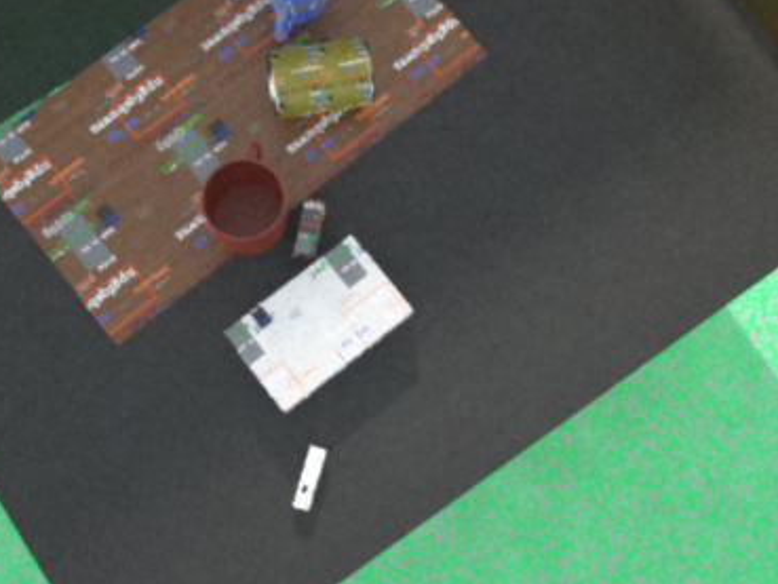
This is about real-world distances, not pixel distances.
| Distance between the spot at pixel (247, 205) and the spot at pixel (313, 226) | 78 mm |
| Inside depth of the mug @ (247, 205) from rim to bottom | 83 mm |
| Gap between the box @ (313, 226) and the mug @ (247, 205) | 15 mm |
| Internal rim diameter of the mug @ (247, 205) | 81 mm |
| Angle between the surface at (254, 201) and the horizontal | 0 degrees |
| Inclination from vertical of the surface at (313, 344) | 90 degrees |
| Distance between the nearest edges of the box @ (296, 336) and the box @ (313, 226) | 8 mm |
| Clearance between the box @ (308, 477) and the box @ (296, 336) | 43 mm |
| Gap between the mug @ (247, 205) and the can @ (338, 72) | 39 mm |
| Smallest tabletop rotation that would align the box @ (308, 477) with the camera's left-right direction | 74 degrees |
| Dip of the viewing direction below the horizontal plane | 81 degrees |
